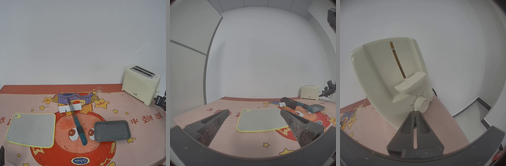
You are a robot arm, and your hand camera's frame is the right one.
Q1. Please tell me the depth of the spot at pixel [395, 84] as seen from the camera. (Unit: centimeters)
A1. 7 centimeters

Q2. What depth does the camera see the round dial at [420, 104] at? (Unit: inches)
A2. 4 inches

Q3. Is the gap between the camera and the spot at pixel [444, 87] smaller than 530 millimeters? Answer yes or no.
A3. yes

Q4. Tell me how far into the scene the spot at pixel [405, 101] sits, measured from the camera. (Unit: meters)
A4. 0.08 meters

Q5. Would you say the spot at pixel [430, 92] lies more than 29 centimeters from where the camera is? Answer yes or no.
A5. no

